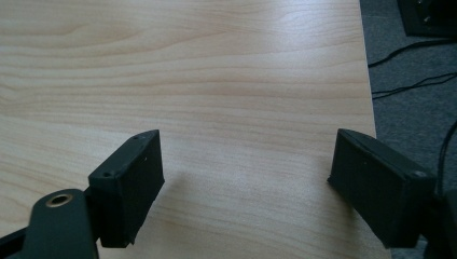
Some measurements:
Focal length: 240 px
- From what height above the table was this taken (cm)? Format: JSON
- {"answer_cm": 10.4}
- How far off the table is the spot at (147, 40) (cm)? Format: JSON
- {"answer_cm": 0.0}
